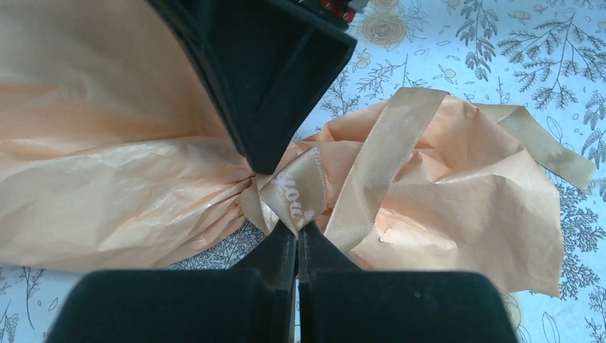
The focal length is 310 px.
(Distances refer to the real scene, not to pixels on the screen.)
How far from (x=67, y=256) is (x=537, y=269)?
9.66 inches

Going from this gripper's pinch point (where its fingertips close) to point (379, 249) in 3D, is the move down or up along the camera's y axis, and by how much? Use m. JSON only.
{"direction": "down", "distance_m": 0.022}

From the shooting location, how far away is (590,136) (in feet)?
0.770

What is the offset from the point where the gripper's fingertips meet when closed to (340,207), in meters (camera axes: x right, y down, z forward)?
(0.021, -0.002, 0.009)

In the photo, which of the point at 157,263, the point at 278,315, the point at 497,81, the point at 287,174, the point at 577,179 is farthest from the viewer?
the point at 497,81

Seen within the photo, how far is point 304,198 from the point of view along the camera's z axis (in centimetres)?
11.3

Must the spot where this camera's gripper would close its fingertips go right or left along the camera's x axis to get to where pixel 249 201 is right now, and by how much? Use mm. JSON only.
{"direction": "left", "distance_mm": 31}

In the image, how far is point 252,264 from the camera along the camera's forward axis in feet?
0.262

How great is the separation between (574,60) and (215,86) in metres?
0.311

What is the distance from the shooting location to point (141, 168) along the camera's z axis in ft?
0.556

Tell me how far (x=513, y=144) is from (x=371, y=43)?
0.175m

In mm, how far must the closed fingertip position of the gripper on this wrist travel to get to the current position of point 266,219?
32

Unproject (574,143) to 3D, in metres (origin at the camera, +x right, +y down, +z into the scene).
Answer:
(0.208, -0.024, 0.234)

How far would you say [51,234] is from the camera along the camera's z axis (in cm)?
16.0

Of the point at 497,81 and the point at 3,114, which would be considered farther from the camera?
the point at 497,81

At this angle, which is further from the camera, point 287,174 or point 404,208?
point 404,208

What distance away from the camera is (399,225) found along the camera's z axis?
16.8cm

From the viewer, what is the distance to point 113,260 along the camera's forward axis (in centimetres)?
17.7

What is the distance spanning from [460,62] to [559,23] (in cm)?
10.3

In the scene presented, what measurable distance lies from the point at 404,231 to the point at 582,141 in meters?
0.182

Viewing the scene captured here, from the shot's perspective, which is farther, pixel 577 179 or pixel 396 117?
pixel 577 179

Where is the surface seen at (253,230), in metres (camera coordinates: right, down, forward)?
(-0.038, 0.041, 0.228)

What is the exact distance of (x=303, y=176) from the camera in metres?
0.112

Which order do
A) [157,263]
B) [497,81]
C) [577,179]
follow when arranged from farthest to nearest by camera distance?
1. [497,81]
2. [577,179]
3. [157,263]

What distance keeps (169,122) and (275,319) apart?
0.600 ft

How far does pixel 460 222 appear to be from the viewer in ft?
0.531

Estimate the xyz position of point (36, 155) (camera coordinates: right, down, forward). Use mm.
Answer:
(-140, -10, 159)
